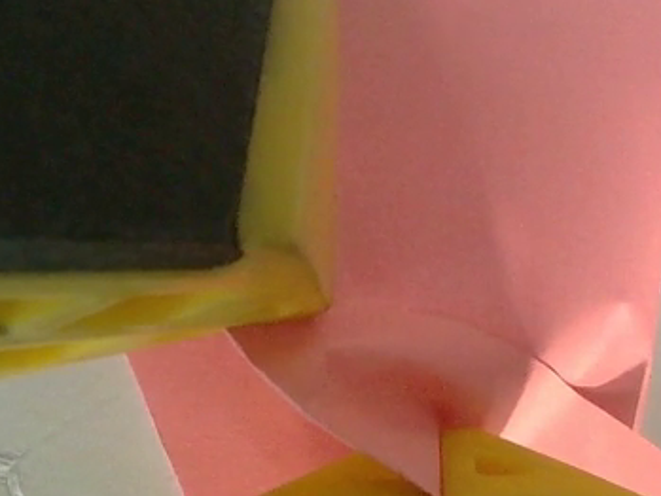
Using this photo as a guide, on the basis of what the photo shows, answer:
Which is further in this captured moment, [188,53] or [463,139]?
[463,139]

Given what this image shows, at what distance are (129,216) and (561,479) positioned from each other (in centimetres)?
5.5

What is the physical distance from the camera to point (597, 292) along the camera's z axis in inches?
5.15

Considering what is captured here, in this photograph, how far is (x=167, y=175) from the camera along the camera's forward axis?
4.2 centimetres

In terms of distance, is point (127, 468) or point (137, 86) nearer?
point (137, 86)

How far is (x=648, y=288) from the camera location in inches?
5.26

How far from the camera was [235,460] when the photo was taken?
0.12 m

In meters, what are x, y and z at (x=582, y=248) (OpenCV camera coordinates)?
(0.046, 0.000, 0.133)

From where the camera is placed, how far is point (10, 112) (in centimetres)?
3.6

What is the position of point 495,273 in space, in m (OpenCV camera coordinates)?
(0.029, 0.004, 0.128)

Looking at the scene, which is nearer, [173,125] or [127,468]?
[173,125]

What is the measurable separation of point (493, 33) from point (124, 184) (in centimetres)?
11.6

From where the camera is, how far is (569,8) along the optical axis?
146 millimetres

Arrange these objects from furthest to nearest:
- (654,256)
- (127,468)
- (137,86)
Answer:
(654,256), (127,468), (137,86)

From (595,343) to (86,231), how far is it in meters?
0.11

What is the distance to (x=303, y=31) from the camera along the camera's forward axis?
0.06m

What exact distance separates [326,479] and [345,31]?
8.5 cm

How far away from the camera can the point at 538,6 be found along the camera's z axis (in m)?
0.14

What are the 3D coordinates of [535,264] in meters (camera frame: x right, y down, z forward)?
(0.036, 0.003, 0.130)

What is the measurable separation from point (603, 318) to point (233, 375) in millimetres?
64

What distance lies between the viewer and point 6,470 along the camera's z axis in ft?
0.37

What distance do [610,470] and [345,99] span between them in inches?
3.07

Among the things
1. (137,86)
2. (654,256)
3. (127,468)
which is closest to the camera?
(137,86)
